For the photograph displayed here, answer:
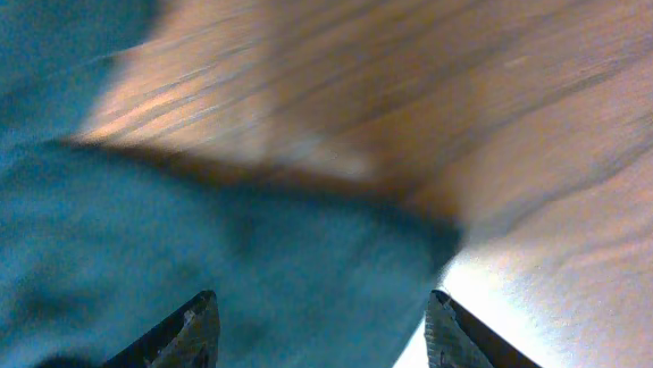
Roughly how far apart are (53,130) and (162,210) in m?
0.045

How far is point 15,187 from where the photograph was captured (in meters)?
0.129

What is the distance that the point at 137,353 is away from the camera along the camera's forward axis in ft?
0.201

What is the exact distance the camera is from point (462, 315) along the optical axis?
7.9 centimetres

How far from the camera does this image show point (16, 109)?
119mm

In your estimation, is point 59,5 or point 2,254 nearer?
point 59,5

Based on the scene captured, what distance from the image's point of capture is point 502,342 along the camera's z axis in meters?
0.068

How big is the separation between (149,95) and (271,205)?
1.96 inches

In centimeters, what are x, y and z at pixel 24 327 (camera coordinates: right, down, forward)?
(-12.3, 5.9, 14.7)

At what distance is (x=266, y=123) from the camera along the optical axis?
10.8 centimetres

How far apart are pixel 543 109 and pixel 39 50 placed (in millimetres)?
147

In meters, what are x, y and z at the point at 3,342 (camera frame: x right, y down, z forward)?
(-0.134, 0.066, 0.150)

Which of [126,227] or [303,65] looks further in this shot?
[126,227]

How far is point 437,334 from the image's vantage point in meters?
0.087

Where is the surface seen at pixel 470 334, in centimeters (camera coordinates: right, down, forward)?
(2.8, 2.9, 7.0)

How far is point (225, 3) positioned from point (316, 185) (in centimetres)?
5.6

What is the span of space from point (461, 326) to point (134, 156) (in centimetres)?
10.6

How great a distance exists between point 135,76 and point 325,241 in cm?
7.6

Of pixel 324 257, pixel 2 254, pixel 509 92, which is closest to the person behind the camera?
pixel 509 92

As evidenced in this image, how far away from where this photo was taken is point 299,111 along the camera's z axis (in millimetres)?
105

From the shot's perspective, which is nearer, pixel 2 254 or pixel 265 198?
pixel 265 198

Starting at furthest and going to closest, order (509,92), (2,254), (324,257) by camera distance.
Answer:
(2,254)
(324,257)
(509,92)

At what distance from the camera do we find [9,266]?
0.141 m
